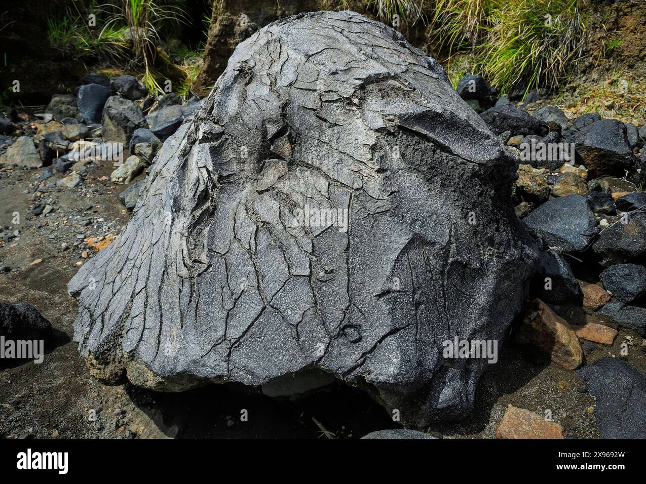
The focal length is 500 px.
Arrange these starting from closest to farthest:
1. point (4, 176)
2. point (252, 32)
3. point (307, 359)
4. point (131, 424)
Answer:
point (307, 359) → point (131, 424) → point (4, 176) → point (252, 32)

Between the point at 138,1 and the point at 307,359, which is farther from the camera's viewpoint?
the point at 138,1

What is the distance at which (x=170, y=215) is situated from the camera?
2.20 metres

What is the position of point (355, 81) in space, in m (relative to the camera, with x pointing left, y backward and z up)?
(-0.14, -2.08, 0.67)

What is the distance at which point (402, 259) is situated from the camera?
1979 mm

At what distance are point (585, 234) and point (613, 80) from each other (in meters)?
2.09

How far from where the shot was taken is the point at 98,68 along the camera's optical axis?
573cm

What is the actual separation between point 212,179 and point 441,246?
992 mm

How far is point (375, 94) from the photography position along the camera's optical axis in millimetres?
2081

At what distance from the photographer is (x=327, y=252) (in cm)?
201

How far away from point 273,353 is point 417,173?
0.92 metres

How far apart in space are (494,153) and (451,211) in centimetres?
31

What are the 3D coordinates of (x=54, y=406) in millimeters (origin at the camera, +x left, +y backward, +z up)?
(1318, -2463, -811)

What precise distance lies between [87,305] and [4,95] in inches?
157

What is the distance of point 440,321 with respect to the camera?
2018mm

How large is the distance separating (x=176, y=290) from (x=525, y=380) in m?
1.61

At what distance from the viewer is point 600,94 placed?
4214 mm

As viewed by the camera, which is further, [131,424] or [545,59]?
[545,59]

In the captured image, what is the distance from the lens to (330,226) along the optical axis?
6.65 feet

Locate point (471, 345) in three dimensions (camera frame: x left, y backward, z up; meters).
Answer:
(-0.62, -2.09, -0.43)

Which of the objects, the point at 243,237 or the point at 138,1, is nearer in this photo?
the point at 243,237

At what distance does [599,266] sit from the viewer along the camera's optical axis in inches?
114

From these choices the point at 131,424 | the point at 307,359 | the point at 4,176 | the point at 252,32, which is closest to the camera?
the point at 307,359
